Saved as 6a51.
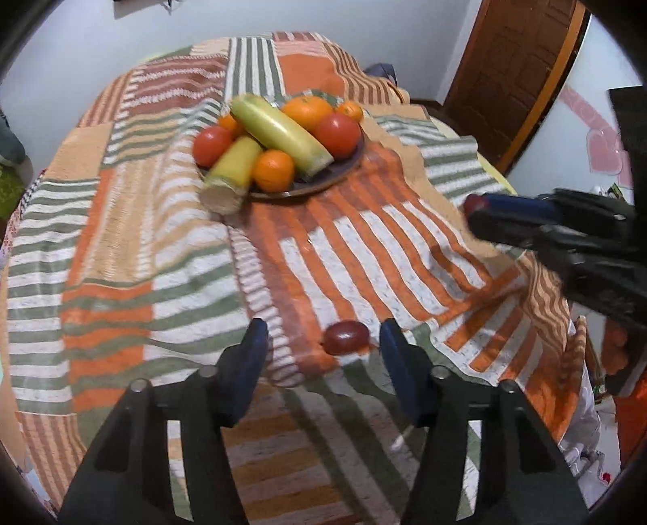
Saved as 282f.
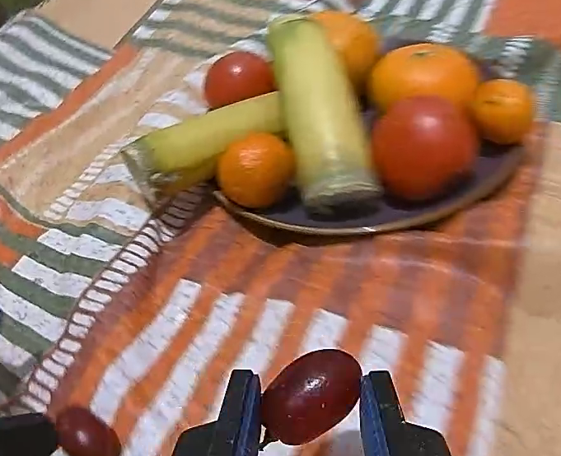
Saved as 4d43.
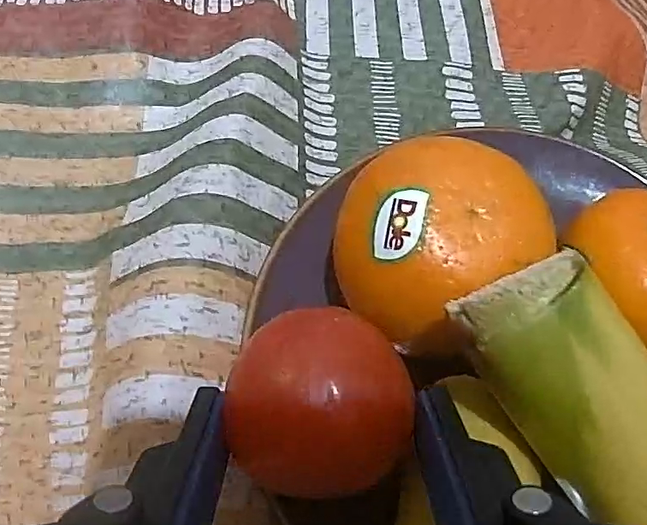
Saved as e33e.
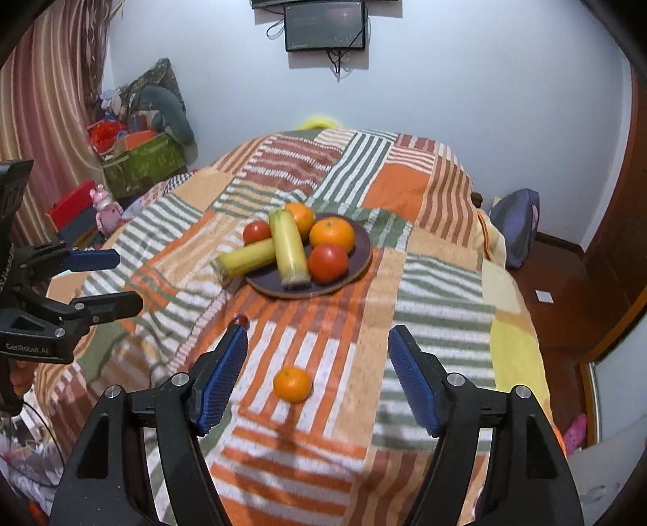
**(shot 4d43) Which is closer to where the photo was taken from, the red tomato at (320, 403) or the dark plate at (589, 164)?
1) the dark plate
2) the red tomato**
2) the red tomato

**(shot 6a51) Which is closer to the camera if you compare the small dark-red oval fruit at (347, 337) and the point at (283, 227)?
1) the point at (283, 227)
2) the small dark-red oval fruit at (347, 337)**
2) the small dark-red oval fruit at (347, 337)

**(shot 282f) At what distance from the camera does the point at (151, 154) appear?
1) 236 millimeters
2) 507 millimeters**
1) 236 millimeters

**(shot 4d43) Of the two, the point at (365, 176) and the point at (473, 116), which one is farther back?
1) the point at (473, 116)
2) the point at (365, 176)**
1) the point at (473, 116)

